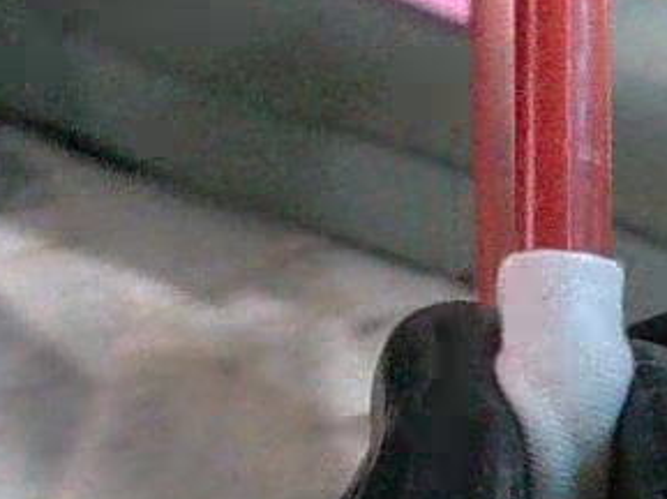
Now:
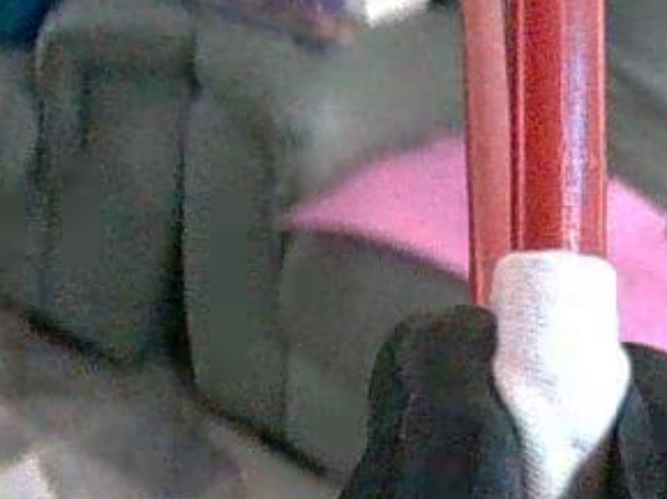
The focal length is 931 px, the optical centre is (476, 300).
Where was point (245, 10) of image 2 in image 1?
out of view
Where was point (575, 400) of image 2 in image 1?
moved
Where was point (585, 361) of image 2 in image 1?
moved
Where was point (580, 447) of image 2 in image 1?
moved
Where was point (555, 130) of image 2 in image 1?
moved
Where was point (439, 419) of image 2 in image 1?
on the gripper
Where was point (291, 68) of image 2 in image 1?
out of view
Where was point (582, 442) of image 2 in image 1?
moved
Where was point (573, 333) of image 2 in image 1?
moved
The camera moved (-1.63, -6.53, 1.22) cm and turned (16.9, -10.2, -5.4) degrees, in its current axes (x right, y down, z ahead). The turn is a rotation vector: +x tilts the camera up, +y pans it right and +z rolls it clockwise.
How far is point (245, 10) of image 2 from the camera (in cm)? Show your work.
Match in image 1: out of view, so can't triangulate
Depth: about 108.2 cm
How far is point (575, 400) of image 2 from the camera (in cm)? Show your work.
Match in image 1: it moved, so can't triangulate
Depth: about 7.8 cm
